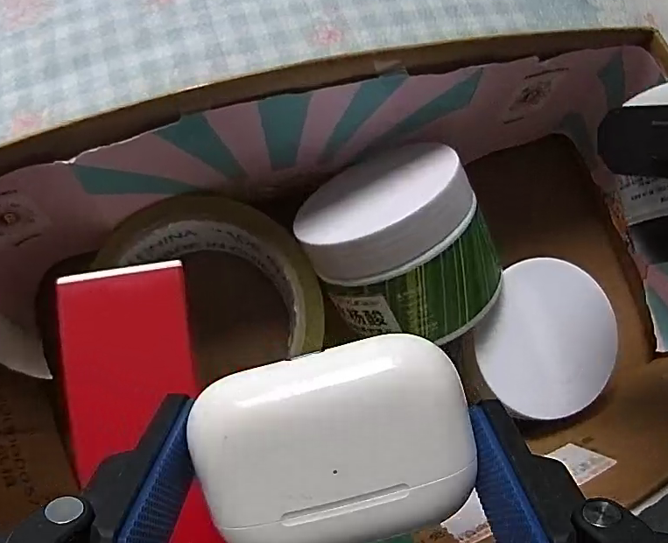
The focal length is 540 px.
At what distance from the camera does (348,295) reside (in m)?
0.196

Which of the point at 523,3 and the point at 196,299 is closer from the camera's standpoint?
the point at 196,299

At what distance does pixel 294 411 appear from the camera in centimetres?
10.0

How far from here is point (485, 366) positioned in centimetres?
20.6

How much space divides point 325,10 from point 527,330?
0.206 m

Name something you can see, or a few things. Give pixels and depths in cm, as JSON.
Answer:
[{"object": "tape roll", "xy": [214, 252], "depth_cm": 23.9}, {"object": "white round lid", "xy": [546, 340], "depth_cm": 21.0}, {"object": "red carton", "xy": [135, 384], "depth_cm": 14.8}, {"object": "open cardboard box", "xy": [3, 462], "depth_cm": 15.4}]

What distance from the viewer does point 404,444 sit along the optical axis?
0.321 feet

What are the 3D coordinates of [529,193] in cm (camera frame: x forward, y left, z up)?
(26.9, -10.2, 4.1)

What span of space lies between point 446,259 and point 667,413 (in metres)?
0.113

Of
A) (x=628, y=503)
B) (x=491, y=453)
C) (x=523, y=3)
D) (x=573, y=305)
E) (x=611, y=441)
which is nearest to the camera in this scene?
(x=491, y=453)

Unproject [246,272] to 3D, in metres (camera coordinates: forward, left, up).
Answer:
(0.239, 0.039, 0.000)

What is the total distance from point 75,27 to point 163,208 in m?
0.152

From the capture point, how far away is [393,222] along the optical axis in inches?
7.00

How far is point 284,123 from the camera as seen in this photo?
0.184m

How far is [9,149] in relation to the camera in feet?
0.478

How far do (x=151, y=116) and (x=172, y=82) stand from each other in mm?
118

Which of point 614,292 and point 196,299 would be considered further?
point 614,292

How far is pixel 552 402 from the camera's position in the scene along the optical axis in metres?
0.205
